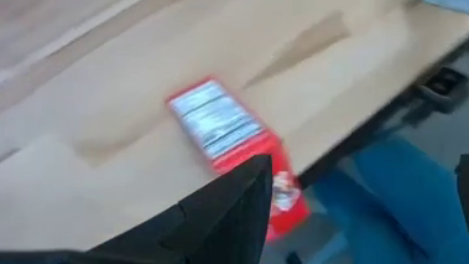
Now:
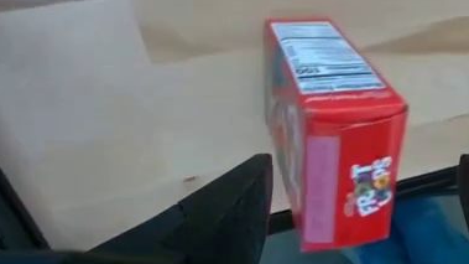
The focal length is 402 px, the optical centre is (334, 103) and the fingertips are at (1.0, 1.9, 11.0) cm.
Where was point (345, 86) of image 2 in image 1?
[238, 139]
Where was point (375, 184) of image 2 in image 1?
[283, 189]
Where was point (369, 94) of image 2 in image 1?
[254, 140]
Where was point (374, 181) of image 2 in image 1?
[281, 188]
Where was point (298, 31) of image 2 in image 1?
[192, 102]
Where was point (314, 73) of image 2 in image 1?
[215, 138]
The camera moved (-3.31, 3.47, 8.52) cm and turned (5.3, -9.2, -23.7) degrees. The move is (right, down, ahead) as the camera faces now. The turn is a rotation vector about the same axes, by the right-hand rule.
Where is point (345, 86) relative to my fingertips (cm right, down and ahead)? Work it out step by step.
In image 1: (238, 139)
Lens distortion: small
Corrected for the turn = (238, 139) rotated by (-5.3, 9.2, 23.7) degrees = (288, 146)
Shift in y = 146 − 86 = 60 px
Pixels from centre = 146 − 103 = 43 px
Depth = (focal length × move down − pixels from centre × move ahead) ÷ shift = (402 × 3.47 − 43 × 8.52) ÷ 60 = (1394.94 − 366.36) ÷ 60 = 1028.58 ÷ 60 = 17.1 cm
Right of the camera = (x − centre x) × depth ÷ focal length = (345 − 334) × 17.1 ÷ 402 = 0.5 cm
Down from the camera = (y − centre y) × depth ÷ focal length = (86 − 103) × 17.1 ÷ 402 = -0.7 cm
Offset = (right, down, depth) − fingertips = (0.5, -0.7, 17.1) − (1.0, 1.9, 11.0) = (-0.5, -2.6, 6.1) cm
Between the fingers? no
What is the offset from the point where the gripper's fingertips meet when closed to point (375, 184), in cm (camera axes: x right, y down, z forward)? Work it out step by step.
In image 1: (283, 189)
Lens distortion: small
Corrected for the turn = (283, 189) rotated by (-5.3, 9.2, 23.7) degrees = (308, 211)
Shift in x = 308 − 375 = -67 px
Pixels from centre = 308 − 334 = -26 px
Depth = (focal length × move right − pixels from centre × move ahead) ÷ shift = (402 × (-3.31) − (-26) × 8.52) ÷ (-67) = (-1330.62 − (-221.52)) ÷ (-67) = -1109.1 ÷ (-67) = 16.6 cm
Right of the camera = (x − centre x) × depth ÷ focal length = (375 − 334) × 16.6 ÷ 402 = 1.7 cm
Down from the camera = (y − centre y) × depth ÷ focal length = (184 − 103) × 16.6 ÷ 402 = 3.3 cm
Offset = (right, down, depth) − fingertips = (1.7, 3.3, 16.6) − (1.0, 1.9, 11.0) = (0.7, 1.4, 5.6) cm
Between the fingers? no
